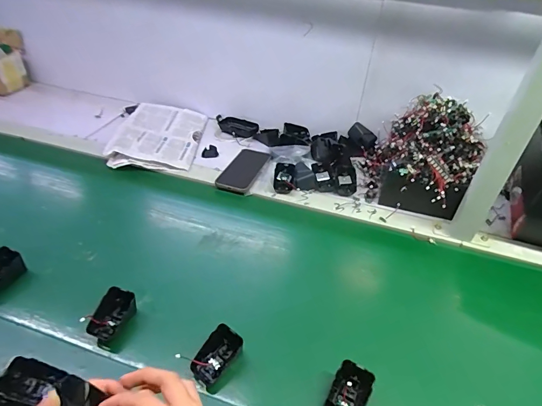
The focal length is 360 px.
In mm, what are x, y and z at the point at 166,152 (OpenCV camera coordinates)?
(-246, -119, 854)

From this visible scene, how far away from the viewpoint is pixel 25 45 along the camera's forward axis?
3.728 feet

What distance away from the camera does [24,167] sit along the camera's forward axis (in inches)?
33.49

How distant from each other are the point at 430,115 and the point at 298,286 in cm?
42.6

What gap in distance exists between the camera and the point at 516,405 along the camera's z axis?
60.4 cm

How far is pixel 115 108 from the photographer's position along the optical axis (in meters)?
1.04

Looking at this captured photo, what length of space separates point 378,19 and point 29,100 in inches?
40.01

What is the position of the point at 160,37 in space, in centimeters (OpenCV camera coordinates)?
(-28.9, -43.1, 94.5)

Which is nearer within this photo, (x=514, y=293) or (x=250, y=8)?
(x=514, y=293)

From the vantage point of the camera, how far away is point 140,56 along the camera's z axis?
1.04m

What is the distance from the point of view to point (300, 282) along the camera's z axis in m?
0.71

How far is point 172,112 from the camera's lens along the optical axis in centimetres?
101.7

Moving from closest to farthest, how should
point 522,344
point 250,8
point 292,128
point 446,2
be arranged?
point 522,344 < point 446,2 < point 250,8 < point 292,128

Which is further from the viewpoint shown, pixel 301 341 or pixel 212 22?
pixel 212 22

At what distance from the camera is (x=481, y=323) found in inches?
25.99

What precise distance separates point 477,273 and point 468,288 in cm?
3.2

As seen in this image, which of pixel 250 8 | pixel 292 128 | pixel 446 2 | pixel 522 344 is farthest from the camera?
pixel 292 128

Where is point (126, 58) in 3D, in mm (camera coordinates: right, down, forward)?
(-426, -426, 1069)

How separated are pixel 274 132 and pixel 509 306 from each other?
0.63m

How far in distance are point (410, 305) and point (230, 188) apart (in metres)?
0.43

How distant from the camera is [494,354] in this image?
0.64 metres

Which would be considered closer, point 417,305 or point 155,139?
point 417,305

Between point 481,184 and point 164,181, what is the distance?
633 mm
